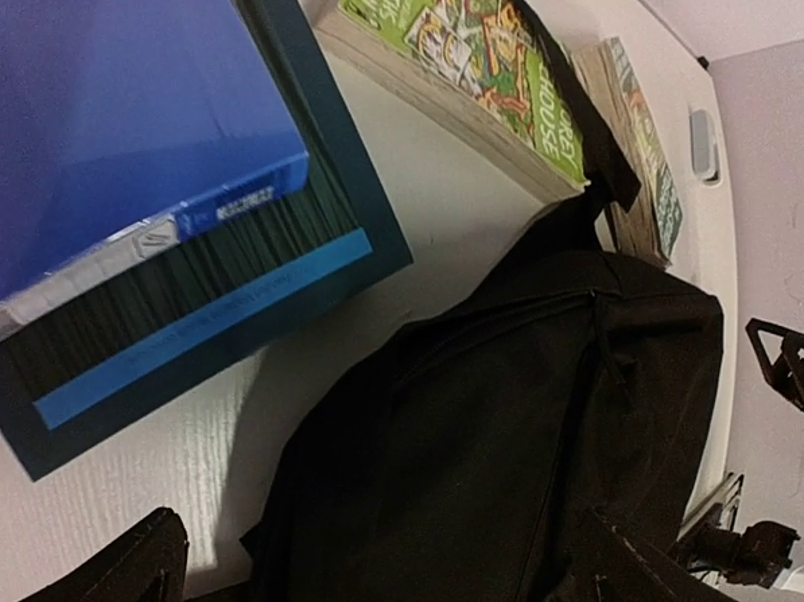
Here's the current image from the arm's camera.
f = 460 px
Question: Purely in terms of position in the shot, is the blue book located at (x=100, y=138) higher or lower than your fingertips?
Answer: Higher

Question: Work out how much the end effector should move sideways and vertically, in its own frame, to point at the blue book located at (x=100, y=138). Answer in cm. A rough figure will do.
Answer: 9 centimetres to the left, 8 centimetres up

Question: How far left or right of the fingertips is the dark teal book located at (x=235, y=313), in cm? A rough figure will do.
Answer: 5 centimetres to the left

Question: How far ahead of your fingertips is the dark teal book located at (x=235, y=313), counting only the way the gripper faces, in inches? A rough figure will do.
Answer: Approximately 3 inches

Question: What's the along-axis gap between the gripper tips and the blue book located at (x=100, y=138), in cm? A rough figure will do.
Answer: Approximately 7 centimetres

